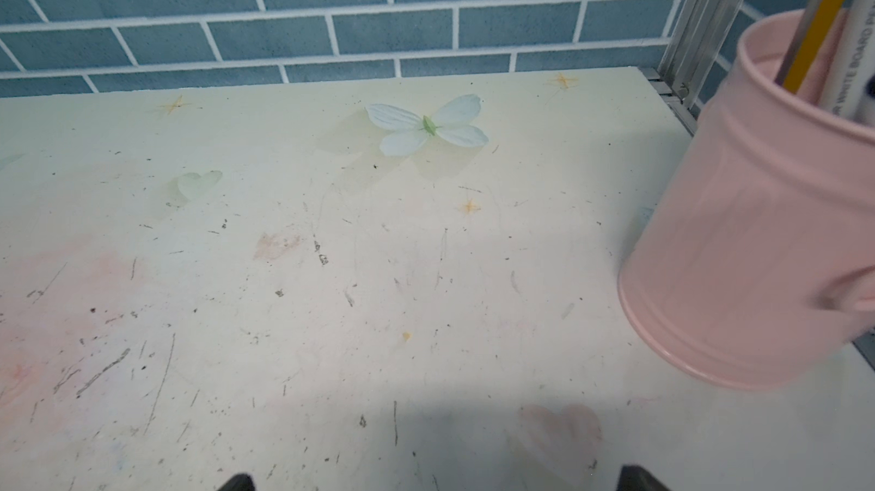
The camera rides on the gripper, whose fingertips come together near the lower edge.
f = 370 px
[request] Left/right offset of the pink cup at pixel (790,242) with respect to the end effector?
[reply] 11.7 centimeters to the right.
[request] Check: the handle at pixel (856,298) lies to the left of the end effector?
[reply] No.
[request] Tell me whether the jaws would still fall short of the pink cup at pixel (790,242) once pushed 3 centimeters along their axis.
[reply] Yes.
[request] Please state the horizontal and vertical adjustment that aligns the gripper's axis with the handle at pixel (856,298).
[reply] 13.0 centimeters to the right, 3.2 centimeters up.
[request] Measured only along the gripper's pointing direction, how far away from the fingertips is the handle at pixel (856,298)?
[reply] ~3.6 centimeters.
